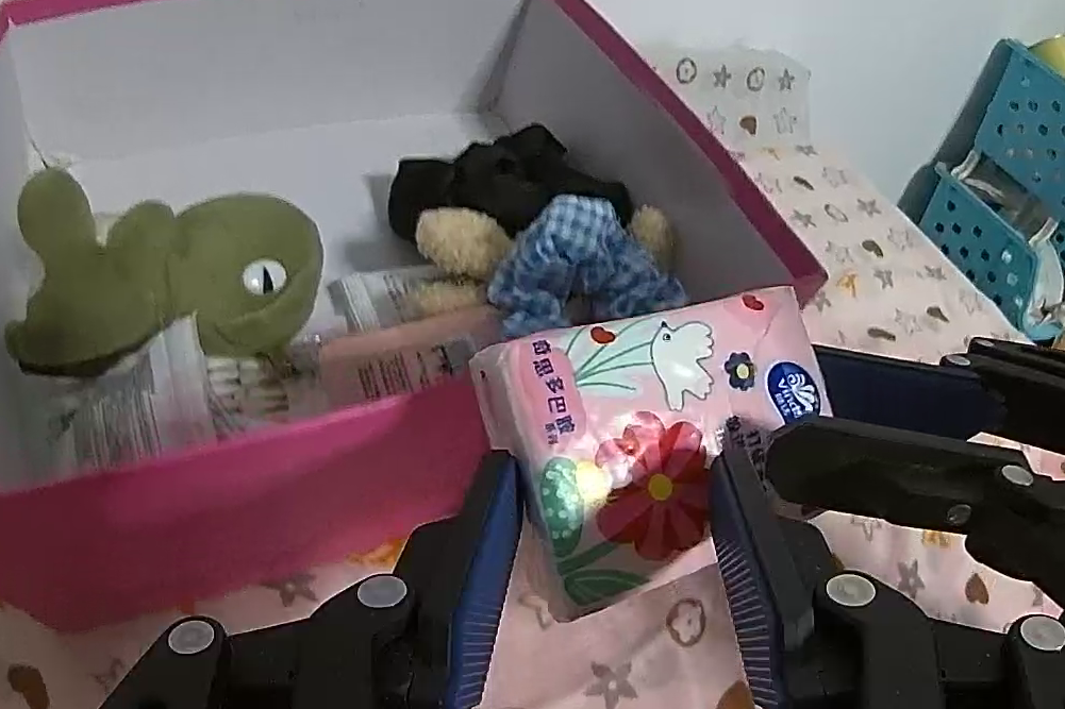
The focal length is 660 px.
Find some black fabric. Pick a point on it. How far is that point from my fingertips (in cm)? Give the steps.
Where the fingertips would meet: pixel (617, 470), depth ≈ 13.1 cm
Black fabric: pixel (506, 179), depth ≈ 28.2 cm
Ahead = object depth − fingertip depth = 28.2 − 13.1 = 15.1 cm
Right of the fingertips ≈ -4.9 cm
Down from the fingertips ≈ -8.8 cm
Straight-line distance = √(ahead² + right² + down²) = √(15.1² + (-4.9)² + (-8.8)²) = 18.2 cm
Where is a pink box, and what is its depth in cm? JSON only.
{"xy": [287, 78], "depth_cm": 29.8}
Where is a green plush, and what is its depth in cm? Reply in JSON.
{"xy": [234, 265], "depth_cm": 19.5}
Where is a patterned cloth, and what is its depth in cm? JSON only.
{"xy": [577, 250], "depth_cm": 22.6}
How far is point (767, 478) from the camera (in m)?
0.122
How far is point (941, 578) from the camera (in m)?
0.274
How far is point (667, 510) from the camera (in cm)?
11.9
